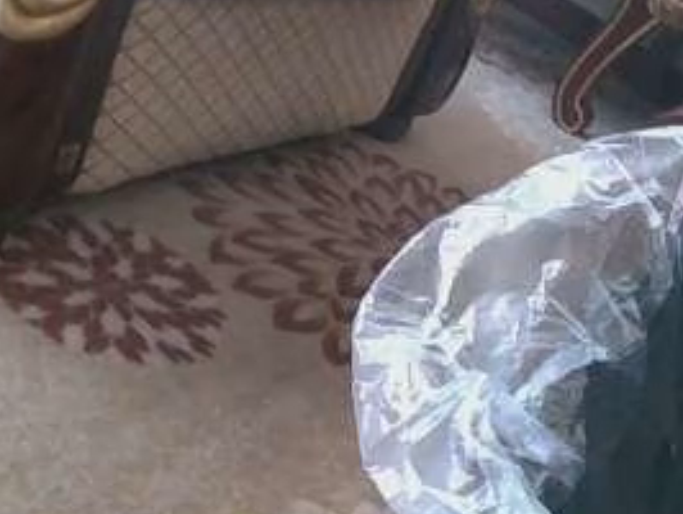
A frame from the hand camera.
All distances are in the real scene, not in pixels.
As the crow flies, point (347, 237) to point (342, 268) is 77 millimeters.
Point (342, 268) is at a depth of 1168 millimeters.
Point (224, 415) lies at a distance from point (278, 281) of about 245 millimeters.
In camera coordinates, point (293, 96) has a depth of 1213 millimeters.
A straight line from point (132, 129) to point (293, 96) would be 283 millimeters long.
